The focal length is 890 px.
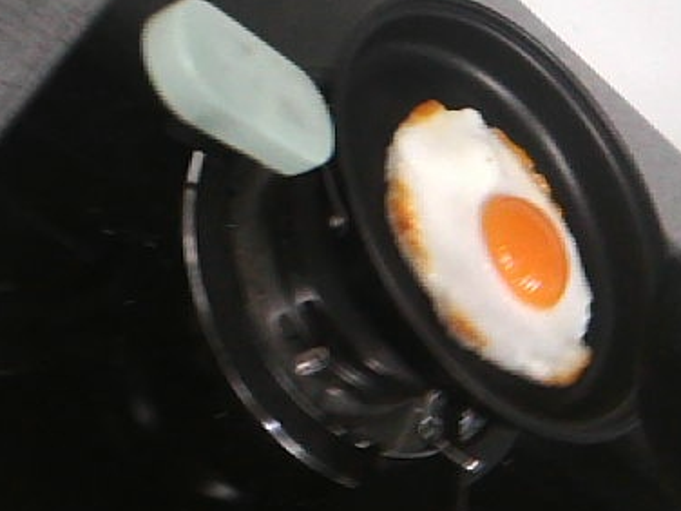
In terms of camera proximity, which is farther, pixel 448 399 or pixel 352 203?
pixel 448 399

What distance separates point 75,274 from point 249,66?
0.111 meters

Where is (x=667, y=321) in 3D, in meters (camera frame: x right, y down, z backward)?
(0.036, 0.007, -0.099)

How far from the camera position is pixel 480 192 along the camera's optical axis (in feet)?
1.050

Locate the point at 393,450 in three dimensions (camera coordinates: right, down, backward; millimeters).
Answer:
(19, 67, -321)

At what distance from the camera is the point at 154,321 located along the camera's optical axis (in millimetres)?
300

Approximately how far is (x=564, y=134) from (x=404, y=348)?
156 mm

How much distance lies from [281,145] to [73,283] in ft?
0.337

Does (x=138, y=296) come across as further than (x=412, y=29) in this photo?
No

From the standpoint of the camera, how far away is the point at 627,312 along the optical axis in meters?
0.342

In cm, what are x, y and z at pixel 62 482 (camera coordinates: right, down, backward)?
(-7.8, 6.3, -26.2)

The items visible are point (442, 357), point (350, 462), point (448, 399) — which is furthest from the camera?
point (350, 462)

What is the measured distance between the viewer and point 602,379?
320mm

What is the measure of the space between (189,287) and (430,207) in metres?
0.088

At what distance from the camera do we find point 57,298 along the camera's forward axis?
11.02 inches

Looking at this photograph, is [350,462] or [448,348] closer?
[448,348]

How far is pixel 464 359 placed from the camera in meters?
0.268

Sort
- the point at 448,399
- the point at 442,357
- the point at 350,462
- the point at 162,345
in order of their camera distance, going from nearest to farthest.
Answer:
the point at 442,357 < the point at 448,399 < the point at 162,345 < the point at 350,462

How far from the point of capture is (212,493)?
0.955 ft

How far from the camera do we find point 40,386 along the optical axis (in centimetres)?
26.7

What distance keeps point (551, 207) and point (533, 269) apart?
3.8 centimetres

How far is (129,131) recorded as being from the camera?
0.323 m

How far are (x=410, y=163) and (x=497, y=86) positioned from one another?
86mm
